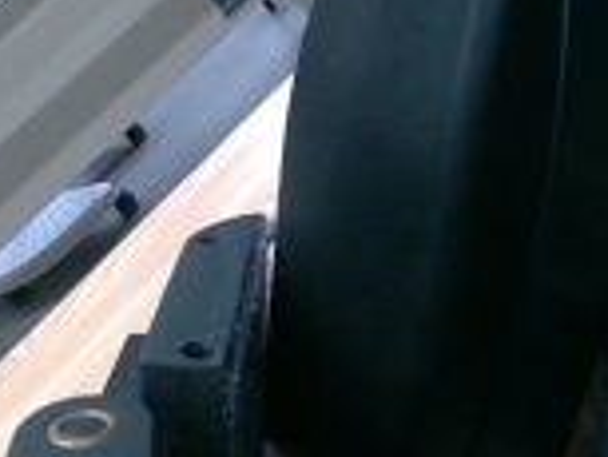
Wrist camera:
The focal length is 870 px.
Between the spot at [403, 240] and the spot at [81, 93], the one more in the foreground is the spot at [403, 240].
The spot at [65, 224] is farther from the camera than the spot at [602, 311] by 73 inches.
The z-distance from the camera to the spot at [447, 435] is 3 inches.
